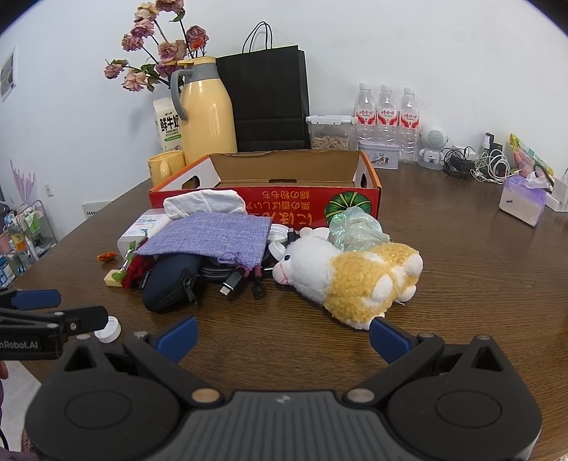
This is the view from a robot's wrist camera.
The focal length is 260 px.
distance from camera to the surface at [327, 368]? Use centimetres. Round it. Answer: 19 cm
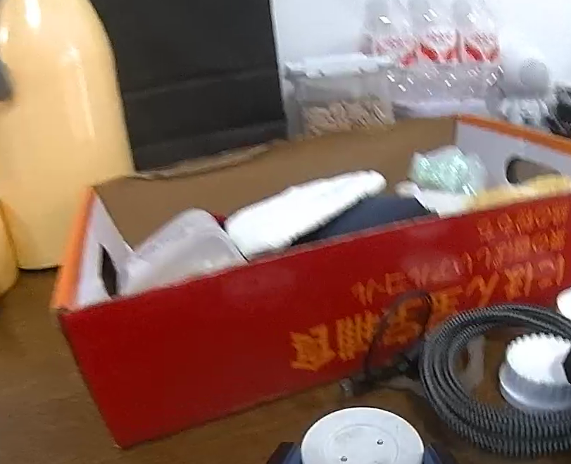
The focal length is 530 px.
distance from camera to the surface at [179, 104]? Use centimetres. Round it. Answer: 56 cm
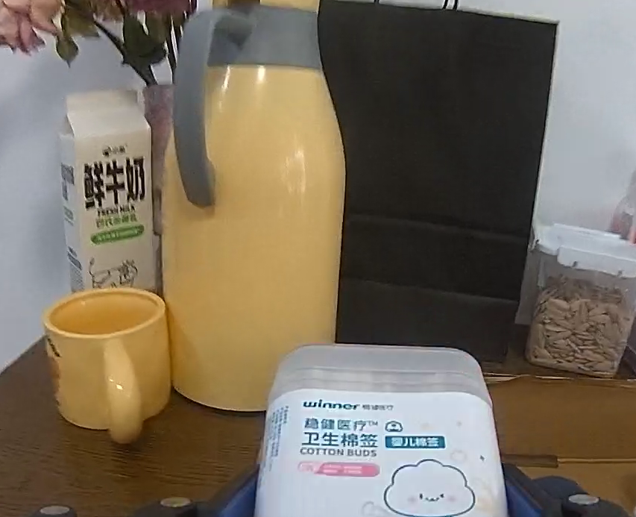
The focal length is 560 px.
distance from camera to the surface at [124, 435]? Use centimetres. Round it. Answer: 33 cm
